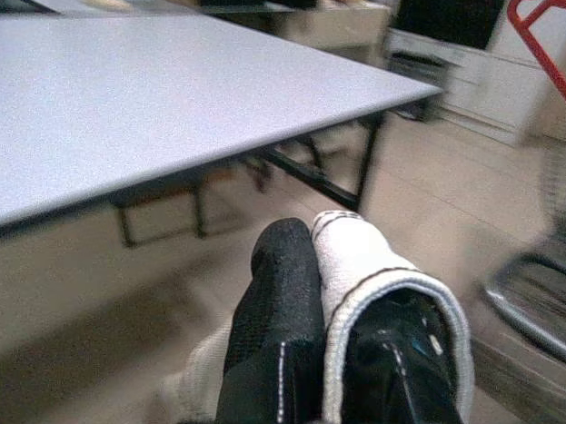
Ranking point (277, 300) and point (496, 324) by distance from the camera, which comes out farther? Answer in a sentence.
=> When point (277, 300) and point (496, 324) are compared by camera distance, the farther is point (496, 324).
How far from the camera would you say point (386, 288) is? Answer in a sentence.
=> The estimated depth of point (386, 288) from the camera is 2.4 inches.
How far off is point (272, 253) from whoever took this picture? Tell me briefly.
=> The photo places point (272, 253) at a depth of 3.1 inches.
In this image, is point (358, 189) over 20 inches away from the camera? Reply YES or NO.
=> YES
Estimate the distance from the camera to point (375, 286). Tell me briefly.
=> Looking through the camera, point (375, 286) is about 2.4 inches away.
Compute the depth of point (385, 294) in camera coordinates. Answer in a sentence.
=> From the viewpoint of this photo, point (385, 294) is 2.5 inches away.
